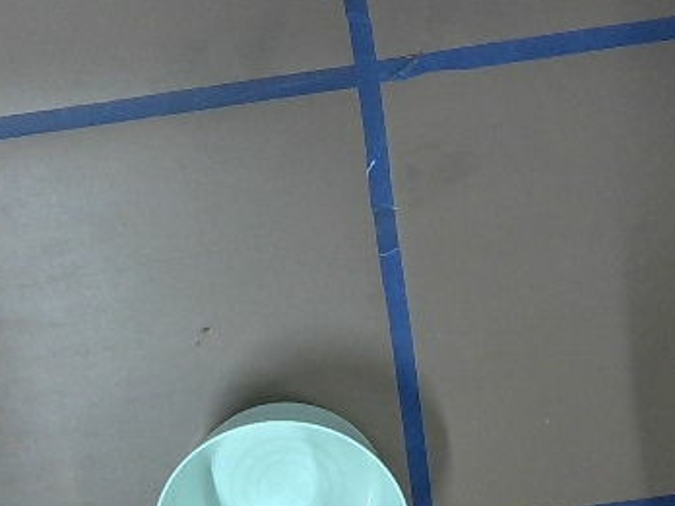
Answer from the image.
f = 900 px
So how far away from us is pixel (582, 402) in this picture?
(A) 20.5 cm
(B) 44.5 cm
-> (B)
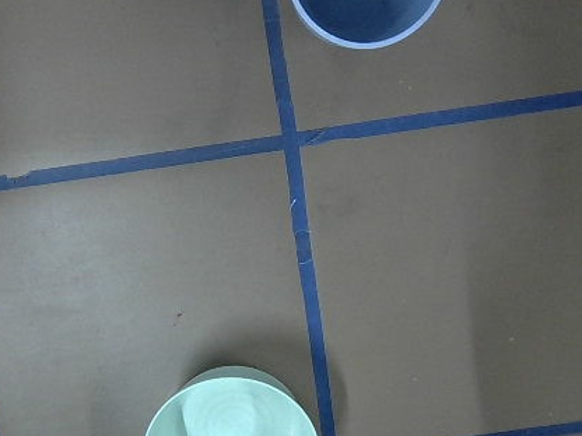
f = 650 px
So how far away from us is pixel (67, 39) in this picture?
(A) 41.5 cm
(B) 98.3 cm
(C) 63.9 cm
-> (A)
